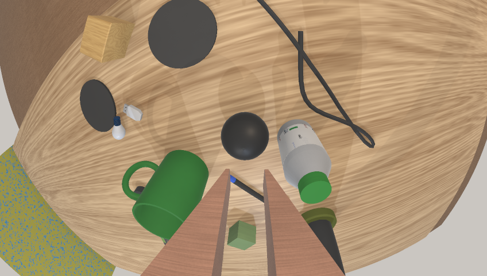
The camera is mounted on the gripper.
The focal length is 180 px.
### Please report the left/right offset of the mug from the gripper.
A: 9.0 centimeters to the left B: 9.0 centimeters to the right
A

### Distance, please: fingertips to the ball.
A: 6.4 centimeters B: 26.2 centimeters C: 12.9 centimeters D: 3.2 centimeters
A

### For this frame, decide whether the end effector is aligned with the bottle to within 3.3 centimeters.
A: No B: Yes
A

